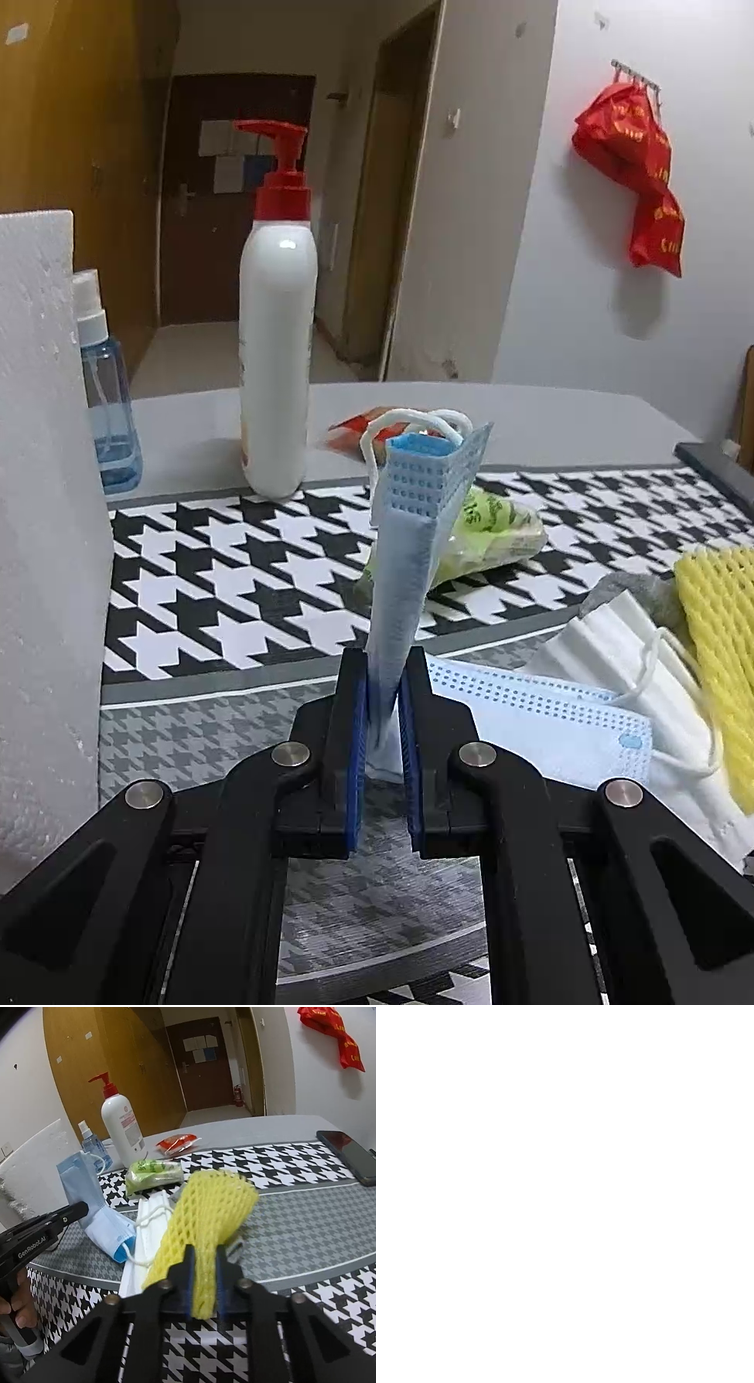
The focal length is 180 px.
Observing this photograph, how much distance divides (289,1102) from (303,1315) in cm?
144.7

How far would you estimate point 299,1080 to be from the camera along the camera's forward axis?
0.814m

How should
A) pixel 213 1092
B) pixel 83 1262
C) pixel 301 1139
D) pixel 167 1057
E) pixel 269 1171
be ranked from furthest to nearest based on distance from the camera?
pixel 213 1092
pixel 167 1057
pixel 301 1139
pixel 269 1171
pixel 83 1262

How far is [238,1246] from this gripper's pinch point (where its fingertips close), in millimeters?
41

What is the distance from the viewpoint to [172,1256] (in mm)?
121

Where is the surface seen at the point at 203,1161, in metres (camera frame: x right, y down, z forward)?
(0.025, -0.056, 0.289)

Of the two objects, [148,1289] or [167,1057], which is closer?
[148,1289]

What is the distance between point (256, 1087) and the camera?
214.2 cm

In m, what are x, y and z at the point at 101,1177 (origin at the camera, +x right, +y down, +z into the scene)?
(-0.195, -0.042, 0.363)

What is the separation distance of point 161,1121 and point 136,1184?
2.080 meters

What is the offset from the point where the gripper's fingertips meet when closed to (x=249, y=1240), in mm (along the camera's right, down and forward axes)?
(45, 1, 30)

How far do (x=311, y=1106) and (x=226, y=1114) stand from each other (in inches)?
83.49

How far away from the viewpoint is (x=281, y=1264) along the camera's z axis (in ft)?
0.423

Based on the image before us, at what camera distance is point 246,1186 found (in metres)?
0.145

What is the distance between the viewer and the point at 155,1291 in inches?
2.83

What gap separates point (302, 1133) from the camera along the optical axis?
0.291m

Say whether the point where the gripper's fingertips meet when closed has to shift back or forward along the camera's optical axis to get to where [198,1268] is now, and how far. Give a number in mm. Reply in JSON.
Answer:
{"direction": "back", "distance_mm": 19}

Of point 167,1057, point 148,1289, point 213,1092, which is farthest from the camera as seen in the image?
point 213,1092

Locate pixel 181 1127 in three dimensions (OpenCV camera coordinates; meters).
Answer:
(-0.121, -1.155, 2.859)

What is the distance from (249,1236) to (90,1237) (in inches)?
7.22

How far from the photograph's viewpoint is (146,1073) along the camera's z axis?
1.672 m

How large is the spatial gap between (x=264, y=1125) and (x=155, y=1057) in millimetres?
2485

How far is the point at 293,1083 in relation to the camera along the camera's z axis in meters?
0.868

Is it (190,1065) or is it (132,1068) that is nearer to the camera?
(132,1068)

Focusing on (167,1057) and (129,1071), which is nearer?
(129,1071)

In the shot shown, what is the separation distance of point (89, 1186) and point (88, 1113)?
1.488 metres

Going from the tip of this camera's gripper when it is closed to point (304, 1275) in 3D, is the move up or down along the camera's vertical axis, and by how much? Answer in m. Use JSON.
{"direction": "down", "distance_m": 0.024}
